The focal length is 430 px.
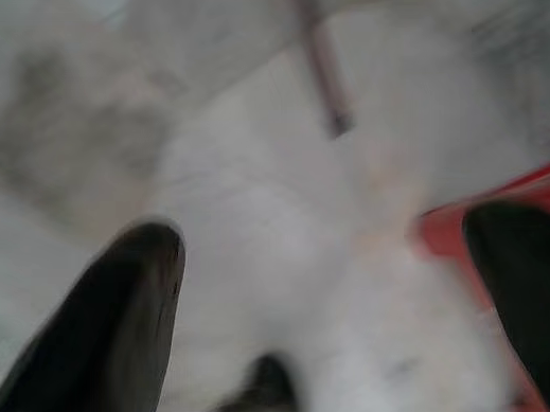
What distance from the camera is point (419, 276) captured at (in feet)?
2.00

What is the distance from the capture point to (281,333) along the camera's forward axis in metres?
0.61

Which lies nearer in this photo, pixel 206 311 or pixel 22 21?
pixel 206 311

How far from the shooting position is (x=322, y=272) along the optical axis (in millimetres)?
621

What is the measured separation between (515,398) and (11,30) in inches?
42.84

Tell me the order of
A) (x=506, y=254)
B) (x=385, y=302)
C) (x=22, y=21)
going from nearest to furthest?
(x=506, y=254)
(x=385, y=302)
(x=22, y=21)

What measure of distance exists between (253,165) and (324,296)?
0.714 ft

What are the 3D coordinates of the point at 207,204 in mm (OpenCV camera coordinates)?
(-101, -1, 645)

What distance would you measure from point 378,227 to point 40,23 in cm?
75.4

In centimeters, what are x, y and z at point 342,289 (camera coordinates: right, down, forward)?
(9.7, 12.0, 61.5)

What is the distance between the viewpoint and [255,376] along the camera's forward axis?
60.8cm

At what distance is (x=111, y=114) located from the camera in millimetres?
699

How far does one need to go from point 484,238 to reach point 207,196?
0.57m

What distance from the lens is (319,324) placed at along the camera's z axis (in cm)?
61.2

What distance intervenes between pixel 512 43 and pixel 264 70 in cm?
42.0

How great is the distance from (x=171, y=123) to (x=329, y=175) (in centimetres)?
25.6

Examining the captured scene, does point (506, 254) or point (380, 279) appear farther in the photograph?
point (380, 279)

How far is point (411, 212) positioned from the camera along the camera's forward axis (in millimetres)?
621

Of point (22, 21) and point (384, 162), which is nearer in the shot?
point (384, 162)

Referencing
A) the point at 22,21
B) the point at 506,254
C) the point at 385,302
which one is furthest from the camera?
the point at 22,21

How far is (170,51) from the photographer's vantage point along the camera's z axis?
0.69m

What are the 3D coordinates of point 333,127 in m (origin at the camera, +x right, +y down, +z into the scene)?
(0.087, -0.116, 0.644)

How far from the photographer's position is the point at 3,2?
0.87 meters
